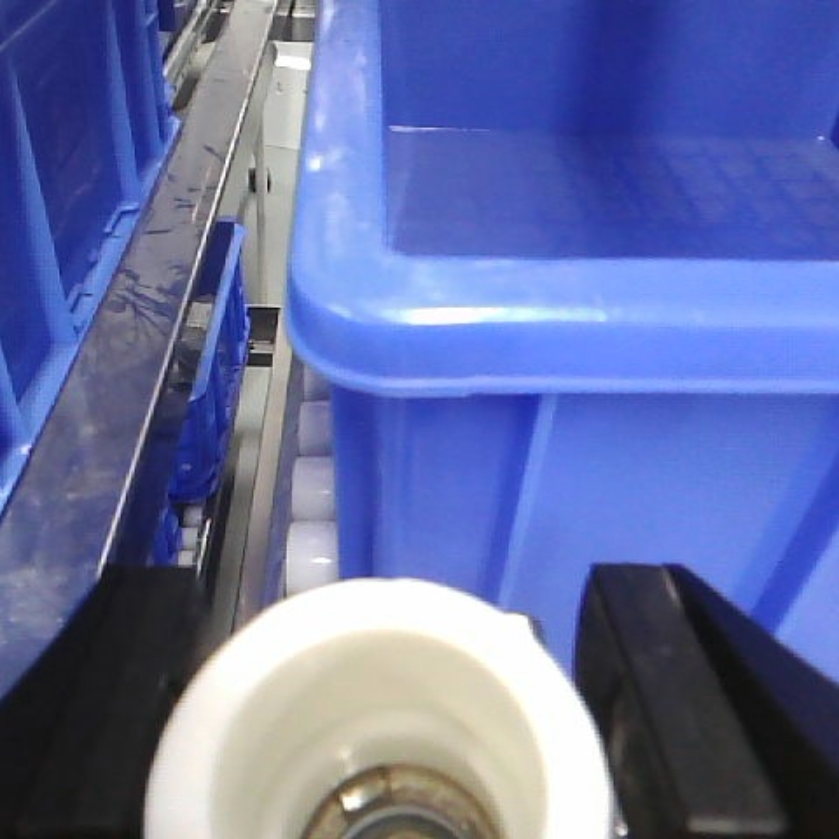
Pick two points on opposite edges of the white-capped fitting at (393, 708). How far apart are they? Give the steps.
True size ≈ 4.1 cm
Edge pixels: (175, 708), (584, 708)
Size in pixels = 584 - 175 = 409 px
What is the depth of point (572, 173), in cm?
53.5
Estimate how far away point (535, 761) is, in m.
0.085
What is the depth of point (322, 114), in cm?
19.1
